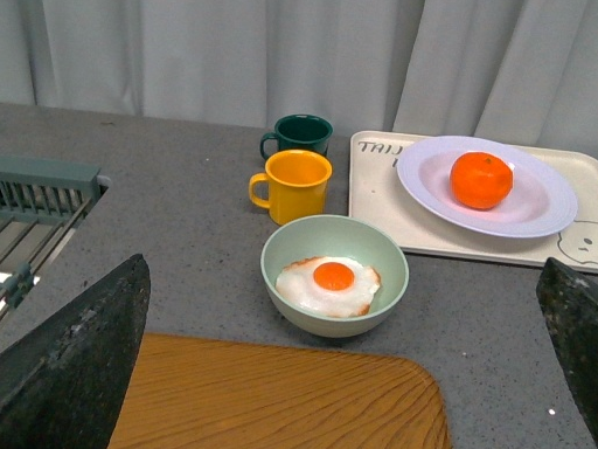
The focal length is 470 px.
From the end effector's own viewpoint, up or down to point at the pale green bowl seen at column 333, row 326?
Down.
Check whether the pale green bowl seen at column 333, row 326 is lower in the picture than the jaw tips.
Yes.
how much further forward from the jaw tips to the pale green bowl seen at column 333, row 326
7.6 in.
